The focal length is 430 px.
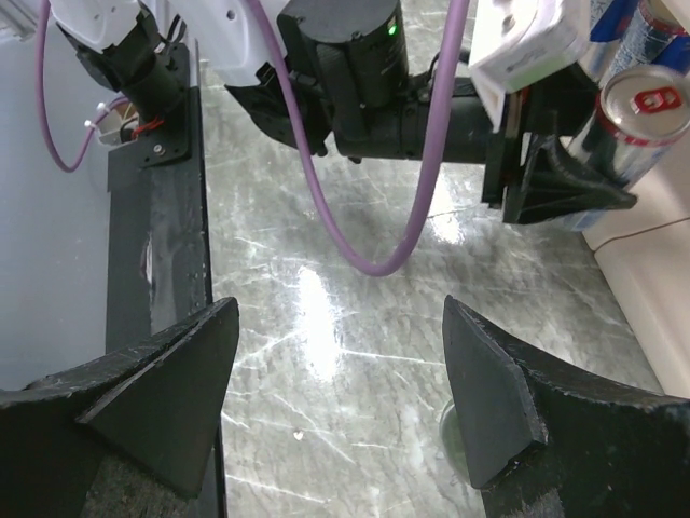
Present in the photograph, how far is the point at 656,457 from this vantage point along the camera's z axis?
0.047m

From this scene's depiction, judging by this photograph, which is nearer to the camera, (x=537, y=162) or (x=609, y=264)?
(x=537, y=162)

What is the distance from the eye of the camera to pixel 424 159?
0.206 metres

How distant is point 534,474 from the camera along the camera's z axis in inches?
2.82

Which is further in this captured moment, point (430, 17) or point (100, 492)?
point (430, 17)

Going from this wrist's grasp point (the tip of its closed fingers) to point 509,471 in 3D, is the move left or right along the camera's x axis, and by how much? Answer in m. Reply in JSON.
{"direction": "right", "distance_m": 0.036}

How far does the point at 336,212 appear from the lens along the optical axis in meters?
0.450

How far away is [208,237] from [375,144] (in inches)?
10.38

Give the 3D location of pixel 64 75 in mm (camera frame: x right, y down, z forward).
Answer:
(-436, -274, 633)

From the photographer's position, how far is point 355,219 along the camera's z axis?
44.2 centimetres

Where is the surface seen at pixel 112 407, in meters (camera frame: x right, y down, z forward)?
(-0.042, 0.026, 0.073)

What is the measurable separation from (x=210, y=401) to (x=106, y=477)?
49 millimetres

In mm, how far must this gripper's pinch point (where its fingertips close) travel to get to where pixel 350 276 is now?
271

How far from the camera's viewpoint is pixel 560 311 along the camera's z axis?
367 mm

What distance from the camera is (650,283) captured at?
1.103 feet

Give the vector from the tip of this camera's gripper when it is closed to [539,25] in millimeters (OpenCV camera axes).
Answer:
(85, -117, 29)

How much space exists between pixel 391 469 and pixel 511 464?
0.300 m

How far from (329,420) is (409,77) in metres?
0.285

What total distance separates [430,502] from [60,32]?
2.750ft

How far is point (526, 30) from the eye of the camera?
0.182 meters

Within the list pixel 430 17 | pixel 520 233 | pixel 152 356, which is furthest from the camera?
pixel 430 17

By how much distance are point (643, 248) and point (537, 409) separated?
34.9 cm

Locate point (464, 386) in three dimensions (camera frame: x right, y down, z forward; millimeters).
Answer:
(31, 36, 117)

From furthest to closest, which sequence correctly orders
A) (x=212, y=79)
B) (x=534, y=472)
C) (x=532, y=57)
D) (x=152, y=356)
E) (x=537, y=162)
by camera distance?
(x=212, y=79)
(x=537, y=162)
(x=532, y=57)
(x=152, y=356)
(x=534, y=472)

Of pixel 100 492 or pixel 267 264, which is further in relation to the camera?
pixel 267 264

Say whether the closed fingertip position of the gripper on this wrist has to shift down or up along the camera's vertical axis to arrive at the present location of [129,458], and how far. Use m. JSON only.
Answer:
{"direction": "down", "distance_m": 0.019}

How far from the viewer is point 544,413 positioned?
68 mm
